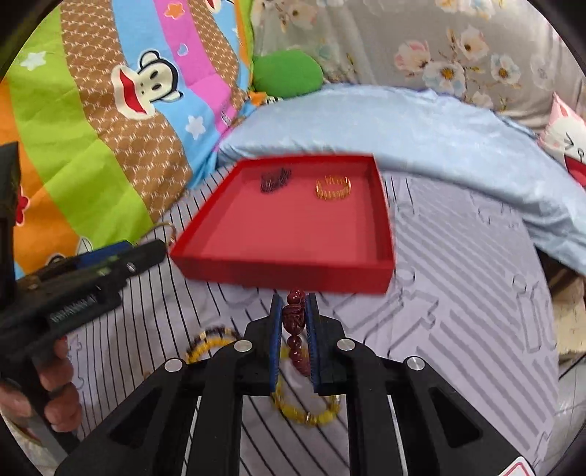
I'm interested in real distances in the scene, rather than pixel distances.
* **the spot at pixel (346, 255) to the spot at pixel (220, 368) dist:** 0.216 metres
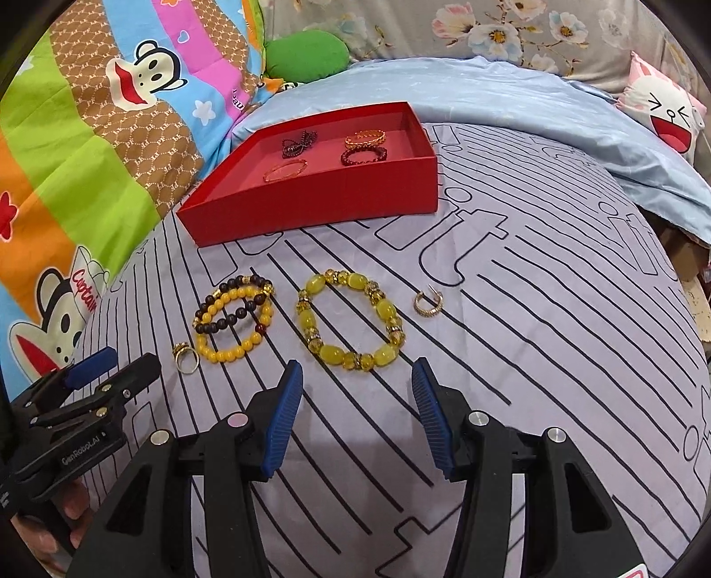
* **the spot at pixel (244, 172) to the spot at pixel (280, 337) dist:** 0.281 metres
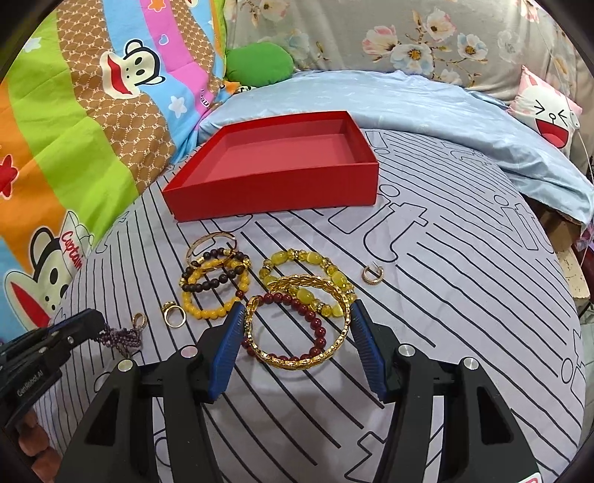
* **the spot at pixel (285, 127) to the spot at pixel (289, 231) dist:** 0.267 metres
